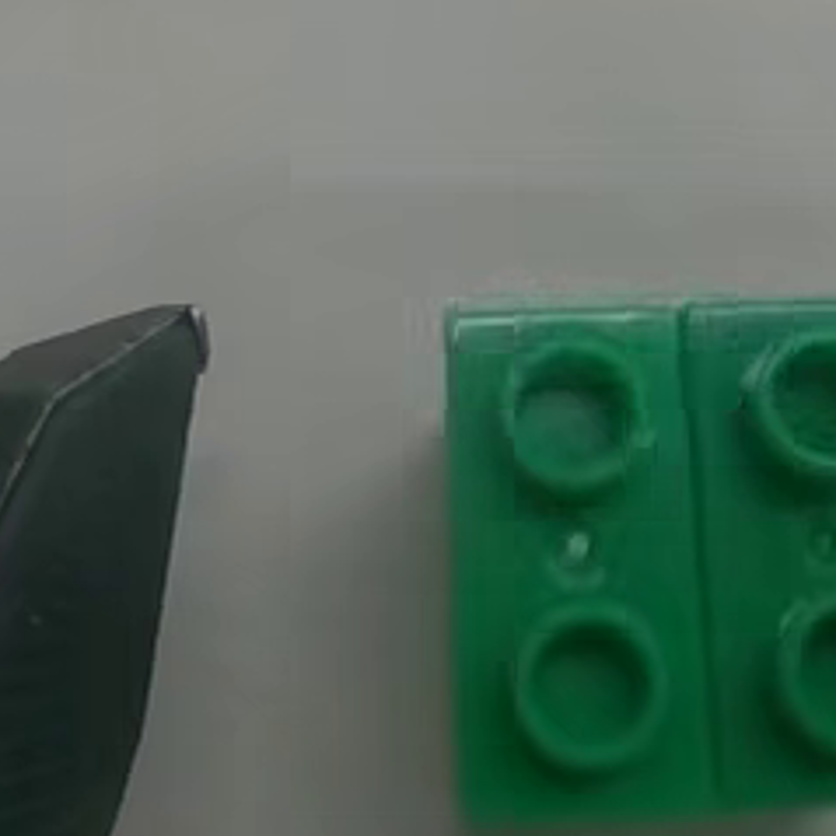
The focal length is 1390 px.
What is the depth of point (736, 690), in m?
0.09
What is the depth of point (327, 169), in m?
0.12
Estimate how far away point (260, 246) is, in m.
0.12
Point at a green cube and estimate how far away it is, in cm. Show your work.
Position in the image: (697, 536)
Edges: (699, 303), (713, 810)
Span in pixels = sqrt((713 - 699)^2 + (810 - 303)^2) = 507 px
True span ≈ 3.2 cm
Depth = focal length * true span / span in pixels = 1390 * 3.2 / 507 = 8.8 cm
